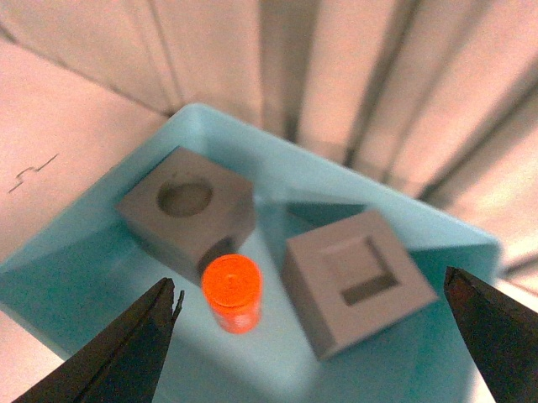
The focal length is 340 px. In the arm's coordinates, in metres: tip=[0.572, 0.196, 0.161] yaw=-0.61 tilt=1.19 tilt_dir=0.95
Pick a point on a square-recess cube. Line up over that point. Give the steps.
Square-recess cube: at (351, 280)
Going straight down, the gripper lands at: (265, 401)
Gap right in the image ≈ 0.064 m
Gap up in the image ≈ 0.074 m
Image right, in the arm's axes = (cos(yaw), sin(yaw)) = (cos(-0.61), sin(-0.61)) = (0.820, -0.573)
Image up, in the arm's axes = (-sin(yaw), cos(yaw)) = (0.573, 0.820)
Move = gap right * image right + gap up * image up = 0.064 * (0.820, -0.573) + 0.074 * (0.573, 0.820) = (0.095, 0.024) m
Target = tip + move = (0.572, 0.196) + (0.095, 0.024) = (0.667, 0.220) m
Length of the move = sqrt(0.095^2 + 0.024^2) = 0.098 m
Lined up before the move (within 0.02 m)? 0.098 >= 0.02, so no
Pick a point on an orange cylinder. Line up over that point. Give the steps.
Orange cylinder: at (232, 277)
Going straight down, the gripper lands at: (265, 401)
Gap right in the image ≈ -0.031 m
Gap up in the image ≈ 0.072 m
Image right, in the arm's axes = (cos(yaw), sin(yaw)) = (cos(-0.61), sin(-0.61)) = (0.820, -0.573)
Image up, in the arm's axes = (-sin(yaw), cos(yaw)) = (0.573, 0.820)
Move = gap right * image right + gap up * image up = -0.031 * (0.820, -0.573) + 0.072 * (0.573, 0.820) = (0.016, 0.077) m
Target = tip + move = (0.572, 0.196) + (0.016, 0.077) = (0.588, 0.273) m
Length of the move = sqrt(0.016^2 + 0.077^2) = 0.079 m
Lined up before the move (within 0.02 m)? 0.079 >= 0.02, so no
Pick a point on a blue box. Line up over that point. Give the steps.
Blue box: at (76, 252)
Going straight down, the gripper lands at: (265, 401)
Gap right in the image ≈ -0.171 m
Gap up in the image ≈ 0.102 m
Image right, in the arm's axes = (cos(yaw), sin(yaw)) = (cos(-0.61), sin(-0.61)) = (0.820, -0.573)
Image up, in the arm's axes = (-sin(yaw), cos(yaw)) = (0.573, 0.820)
Move = gap right * image right + gap up * image up = -0.171 * (0.820, -0.573) + 0.102 * (0.573, 0.820) = (-0.082, 0.182) m
Target = tip + move = (0.572, 0.196) + (-0.082, 0.182) = (0.490, 0.378) m
Length of the move = sqrt((-0.082)^2 + 0.182^2) = 0.200 m
Lined up before the move (within 0.02 m)? 0.200 >= 0.02, so no
